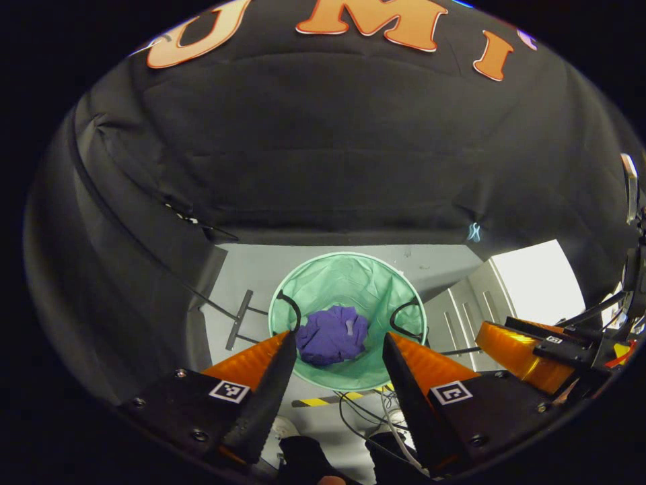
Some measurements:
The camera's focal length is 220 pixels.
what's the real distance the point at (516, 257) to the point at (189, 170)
It's about 1070 mm.
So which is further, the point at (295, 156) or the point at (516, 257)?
I think the point at (295, 156).
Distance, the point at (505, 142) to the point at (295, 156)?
I'd say 817 mm.
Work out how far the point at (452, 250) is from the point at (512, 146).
roughly 770 mm
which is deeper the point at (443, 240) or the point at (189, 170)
The point at (443, 240) is the more distant one.
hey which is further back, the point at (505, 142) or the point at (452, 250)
That would be the point at (452, 250).
